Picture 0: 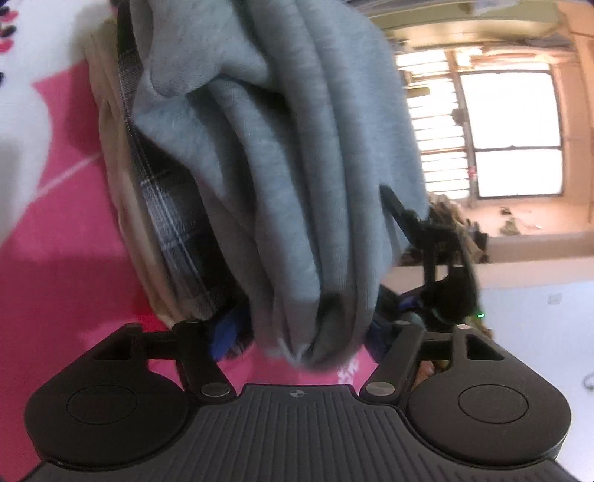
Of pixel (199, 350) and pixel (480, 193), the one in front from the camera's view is pixel (199, 350).
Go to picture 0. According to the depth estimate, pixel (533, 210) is 2.03m from the camera.
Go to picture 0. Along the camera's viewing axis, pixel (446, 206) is 1.69m out.
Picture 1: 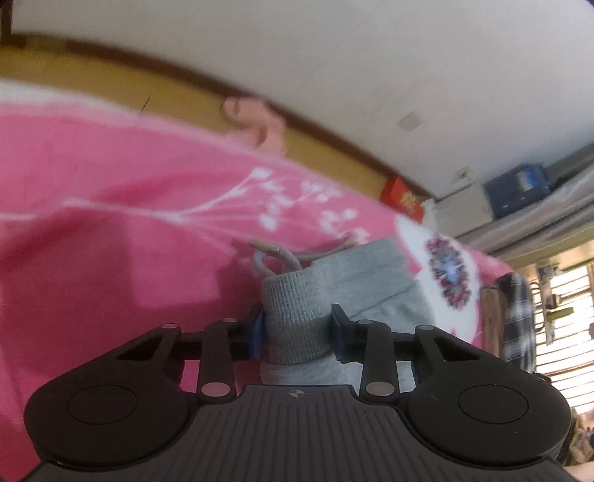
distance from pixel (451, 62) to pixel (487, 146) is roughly 0.53m
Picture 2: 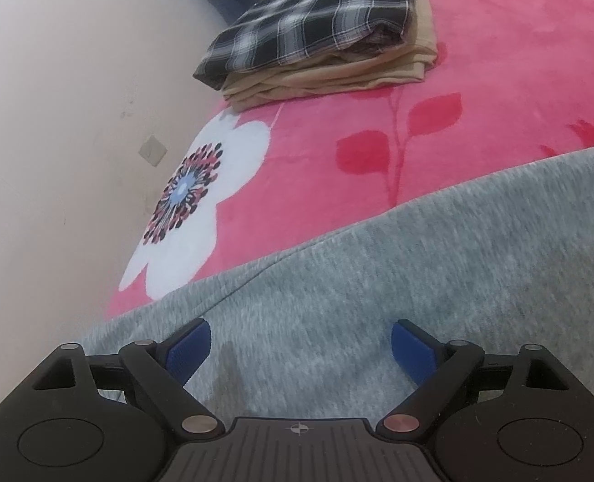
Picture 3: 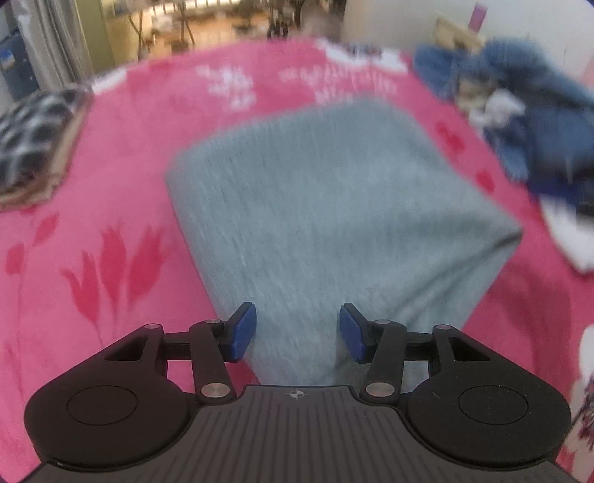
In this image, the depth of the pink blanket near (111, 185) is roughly 0.27m.
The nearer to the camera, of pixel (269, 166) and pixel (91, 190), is pixel (269, 166).
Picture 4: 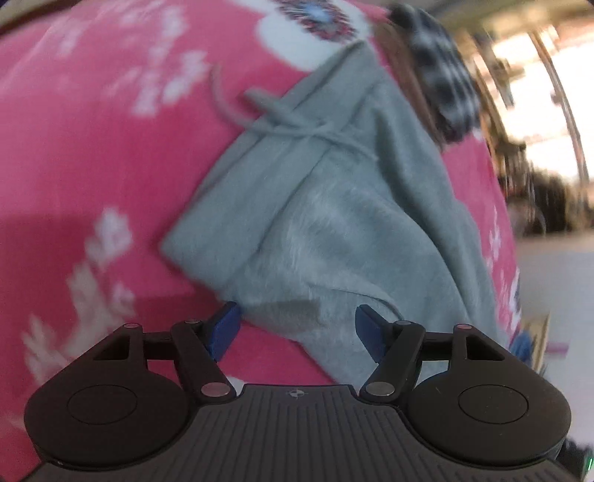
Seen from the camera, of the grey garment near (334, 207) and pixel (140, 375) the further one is the grey garment near (334, 207).
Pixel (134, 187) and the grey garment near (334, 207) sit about 0.14m from each other.
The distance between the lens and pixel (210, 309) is 0.17m.
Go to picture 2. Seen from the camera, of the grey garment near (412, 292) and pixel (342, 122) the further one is pixel (342, 122).
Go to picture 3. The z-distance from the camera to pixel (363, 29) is 1.14m.
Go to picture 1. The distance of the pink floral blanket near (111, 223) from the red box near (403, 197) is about 1.27m.
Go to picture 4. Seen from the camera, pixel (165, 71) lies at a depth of 0.16m.
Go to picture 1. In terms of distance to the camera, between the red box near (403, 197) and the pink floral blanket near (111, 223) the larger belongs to the red box.
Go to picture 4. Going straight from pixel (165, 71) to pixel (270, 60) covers 0.10m.
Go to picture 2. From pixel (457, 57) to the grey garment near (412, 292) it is 0.23m.
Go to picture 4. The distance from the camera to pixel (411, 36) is 0.31m.
